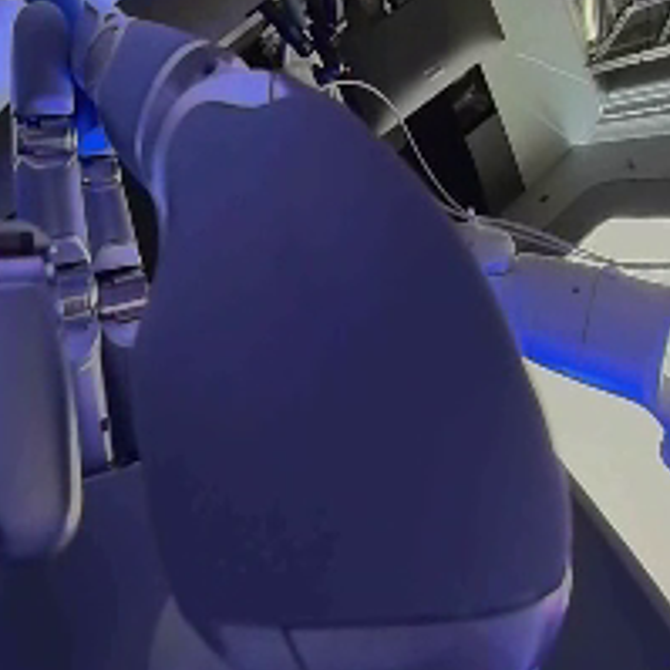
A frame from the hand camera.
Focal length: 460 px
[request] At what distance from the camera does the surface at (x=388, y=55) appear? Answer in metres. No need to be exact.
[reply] I'd say 1.34 m.
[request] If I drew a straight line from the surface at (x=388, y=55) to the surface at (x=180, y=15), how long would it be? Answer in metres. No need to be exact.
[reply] I'd say 1.19 m.
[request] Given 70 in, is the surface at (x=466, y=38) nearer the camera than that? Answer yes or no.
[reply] yes
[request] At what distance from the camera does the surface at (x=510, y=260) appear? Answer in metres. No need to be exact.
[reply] It's roughly 0.47 m from the lens.
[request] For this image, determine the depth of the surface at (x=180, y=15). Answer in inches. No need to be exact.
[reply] Estimated at 12 in.
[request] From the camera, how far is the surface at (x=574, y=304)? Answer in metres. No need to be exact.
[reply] Estimated at 0.42 m.
